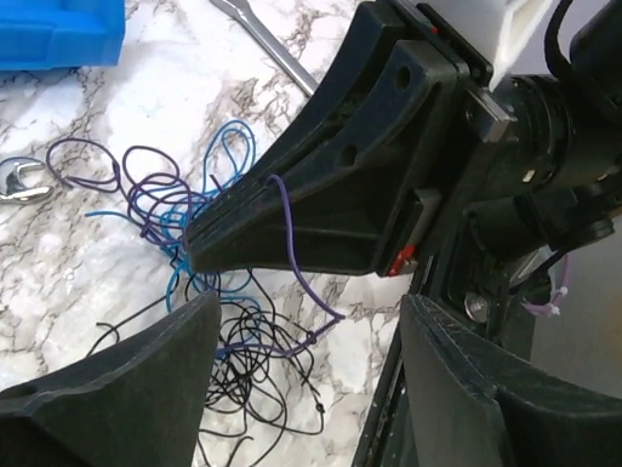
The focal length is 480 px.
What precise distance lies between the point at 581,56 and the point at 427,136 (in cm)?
8.2

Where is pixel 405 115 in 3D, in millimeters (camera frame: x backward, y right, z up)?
(-154, 31, 38)

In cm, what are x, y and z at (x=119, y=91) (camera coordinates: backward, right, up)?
(-34.8, -13.7, 10.2)

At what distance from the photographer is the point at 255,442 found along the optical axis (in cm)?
28.9

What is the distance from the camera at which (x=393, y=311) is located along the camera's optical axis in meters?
0.12

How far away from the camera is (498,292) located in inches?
17.55

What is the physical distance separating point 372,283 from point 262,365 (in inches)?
4.79

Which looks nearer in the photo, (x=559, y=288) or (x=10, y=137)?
(x=10, y=137)

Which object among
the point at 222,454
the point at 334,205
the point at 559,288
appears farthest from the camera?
the point at 559,288

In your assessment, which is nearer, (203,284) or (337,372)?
(203,284)

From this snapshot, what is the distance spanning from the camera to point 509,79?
0.20 m

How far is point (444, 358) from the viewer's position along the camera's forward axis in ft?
0.30

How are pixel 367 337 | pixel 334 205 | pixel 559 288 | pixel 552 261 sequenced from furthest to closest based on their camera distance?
pixel 559 288 → pixel 552 261 → pixel 367 337 → pixel 334 205

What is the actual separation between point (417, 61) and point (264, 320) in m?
0.22

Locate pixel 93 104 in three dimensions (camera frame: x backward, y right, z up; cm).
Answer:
(-33.4, -14.9, 8.8)

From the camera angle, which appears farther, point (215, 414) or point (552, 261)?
point (552, 261)

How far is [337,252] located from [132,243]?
0.515ft

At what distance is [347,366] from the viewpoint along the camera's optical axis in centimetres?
34.4

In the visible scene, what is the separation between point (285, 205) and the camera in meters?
0.18

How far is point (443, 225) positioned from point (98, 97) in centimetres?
26.5

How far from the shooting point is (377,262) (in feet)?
0.69

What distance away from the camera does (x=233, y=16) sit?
43.8cm

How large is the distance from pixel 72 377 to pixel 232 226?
0.11 m
